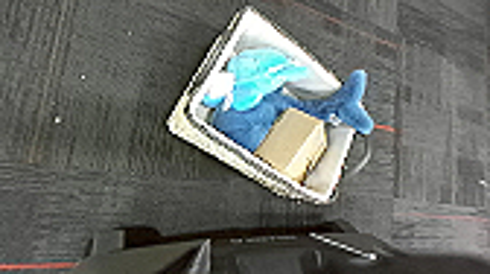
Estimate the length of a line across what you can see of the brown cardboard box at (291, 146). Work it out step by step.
Physical size ≈ 13.1 cm
Endpoints: (277, 169), (311, 118)
Size in the image = sqrt((311 - 277)^2 + (169 - 118)^2) = 61 px
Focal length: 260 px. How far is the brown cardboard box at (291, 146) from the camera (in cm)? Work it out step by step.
Depth = focal length * physical size / size in the image = 260 * 13.1 / 61 = 55.8 cm
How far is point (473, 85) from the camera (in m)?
1.216
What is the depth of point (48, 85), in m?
0.538
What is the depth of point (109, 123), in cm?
58.0
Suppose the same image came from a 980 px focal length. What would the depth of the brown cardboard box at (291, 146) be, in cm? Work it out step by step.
Depth = focal length * physical size / size in the image = 980 * 13.1 / 61 = 210.5 cm
